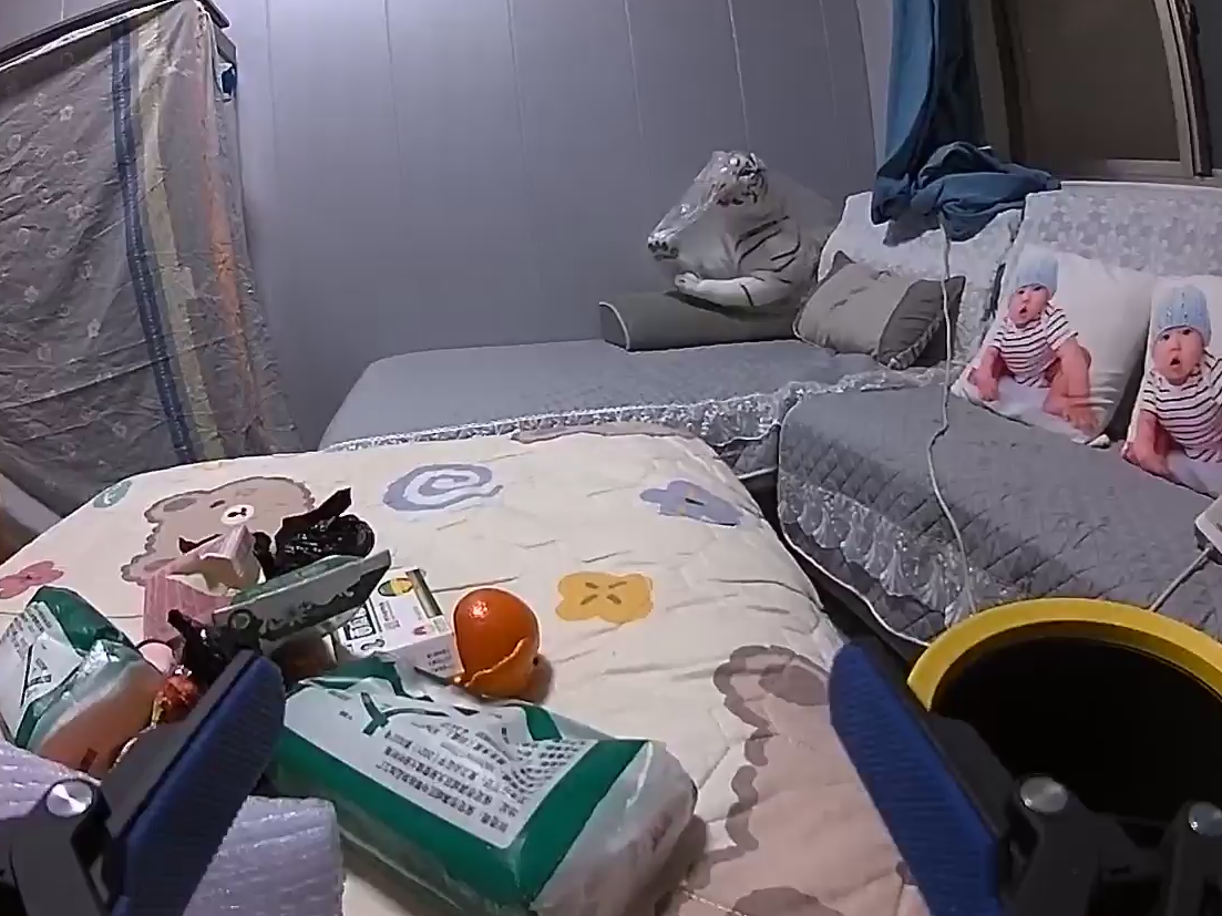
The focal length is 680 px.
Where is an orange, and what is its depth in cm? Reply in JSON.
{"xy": [496, 627], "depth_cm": 33.0}
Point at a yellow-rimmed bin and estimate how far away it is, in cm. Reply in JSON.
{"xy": [1118, 702], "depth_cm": 32.5}
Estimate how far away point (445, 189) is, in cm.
203.3
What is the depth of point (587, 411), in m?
1.34
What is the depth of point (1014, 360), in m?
1.10
